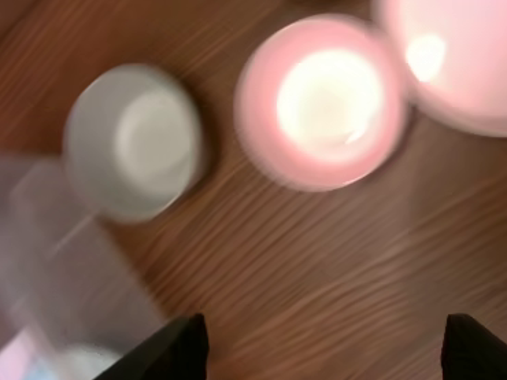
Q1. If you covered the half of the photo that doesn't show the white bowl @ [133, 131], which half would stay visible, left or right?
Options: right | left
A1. left

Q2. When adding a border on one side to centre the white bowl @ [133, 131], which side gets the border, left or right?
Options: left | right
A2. left

